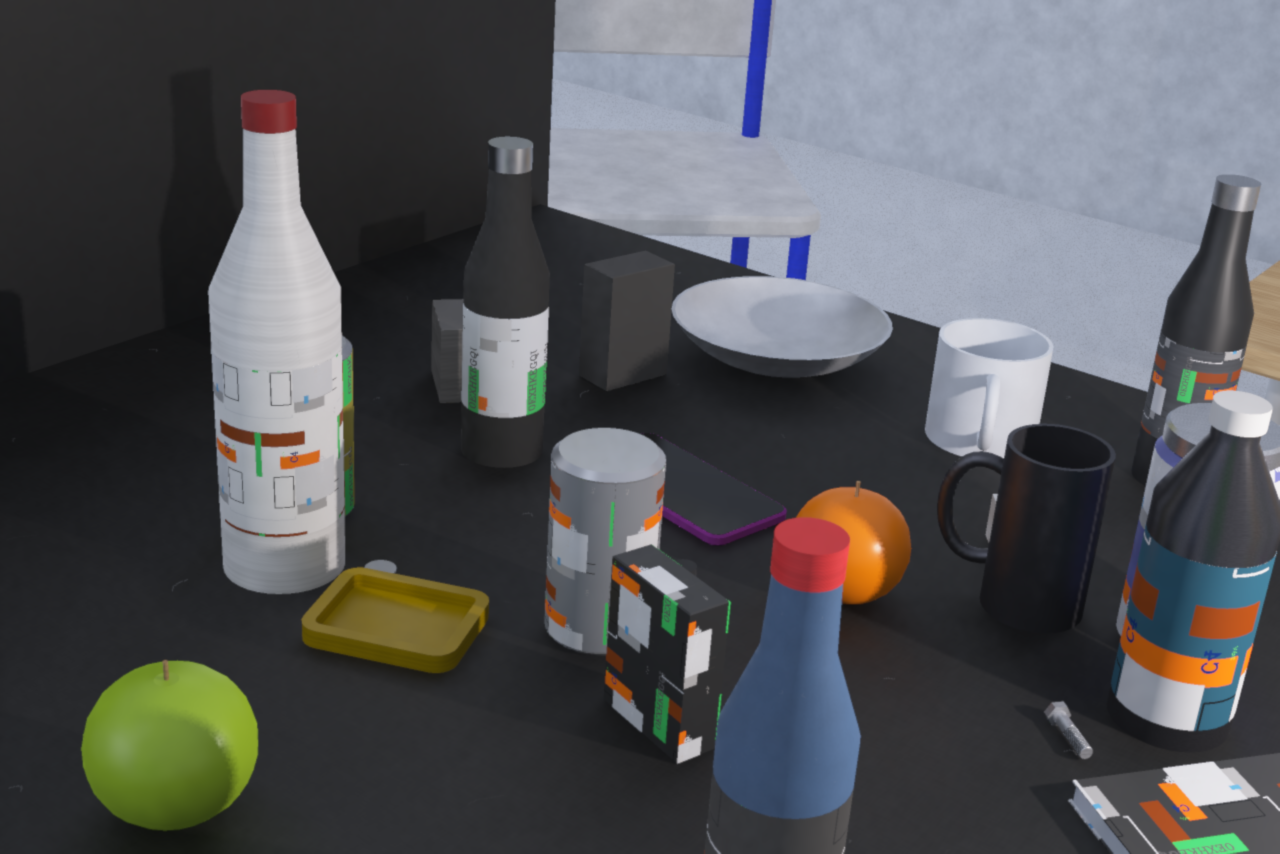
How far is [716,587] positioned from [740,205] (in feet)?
4.247

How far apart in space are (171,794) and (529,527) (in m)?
0.381

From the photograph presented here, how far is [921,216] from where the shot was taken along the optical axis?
379.2cm

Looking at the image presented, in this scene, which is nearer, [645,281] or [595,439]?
[595,439]

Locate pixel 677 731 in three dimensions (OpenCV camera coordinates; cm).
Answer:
(2.0, 16.3, 89.3)

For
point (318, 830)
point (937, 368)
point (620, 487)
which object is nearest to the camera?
point (318, 830)

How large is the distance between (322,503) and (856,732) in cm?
43.9

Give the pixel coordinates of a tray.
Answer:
(396, 619)

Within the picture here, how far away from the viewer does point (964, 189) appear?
157.53 inches

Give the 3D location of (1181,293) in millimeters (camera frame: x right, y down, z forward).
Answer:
(383, -94, 1182)

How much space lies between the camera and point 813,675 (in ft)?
2.202

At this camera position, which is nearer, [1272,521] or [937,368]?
[1272,521]

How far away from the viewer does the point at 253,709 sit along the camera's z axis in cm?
92.1

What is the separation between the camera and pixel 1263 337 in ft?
6.446

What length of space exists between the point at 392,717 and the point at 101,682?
0.166 metres

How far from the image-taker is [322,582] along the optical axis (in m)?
1.041

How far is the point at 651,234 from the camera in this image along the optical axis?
2.246m

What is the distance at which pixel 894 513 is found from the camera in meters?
1.040
